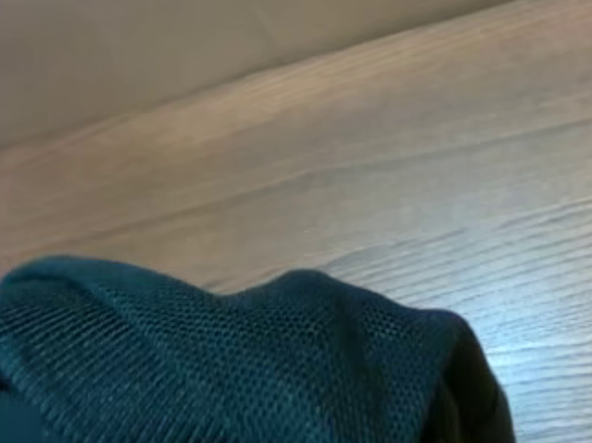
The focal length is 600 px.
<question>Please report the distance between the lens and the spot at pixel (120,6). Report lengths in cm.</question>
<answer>Maybe 62.2 cm.</answer>
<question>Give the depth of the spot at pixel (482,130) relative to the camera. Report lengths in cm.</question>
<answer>59.6 cm or so.</answer>
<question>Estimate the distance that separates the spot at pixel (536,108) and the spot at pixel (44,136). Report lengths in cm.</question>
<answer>Roughly 62.3 cm.</answer>
